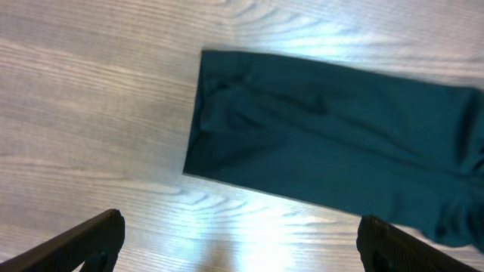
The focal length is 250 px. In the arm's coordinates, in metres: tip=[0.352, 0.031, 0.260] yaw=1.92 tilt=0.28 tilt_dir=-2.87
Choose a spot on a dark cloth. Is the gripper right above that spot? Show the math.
Dark cloth: pixel (346, 139)
Going straight down, the gripper lands at: (238, 126)
Error right in the image ~ 0.160 m
Error up in the image ~ -0.017 m
Image right, in the arm's axes = (cos(yaw), sin(yaw)) = (cos(1.92), sin(1.92)) = (-0.342, 0.940)
Image up, in the arm's axes = (-sin(yaw), cos(yaw)) = (-0.940, -0.342)
Move = error right * image right + error up * image up = 0.160 * (-0.342, 0.940) + (-0.017) * (-0.940, -0.342) = (-0.039, 0.156) m
Target = tip + move = (0.352, 0.031) + (-0.039, 0.156) = (0.313, 0.187) m
Distance to move = sqrt((-0.039)**2 + 0.156**2) = 0.161 m
Lined up (within 0.02 m)? 0.161 >= 0.02, so no
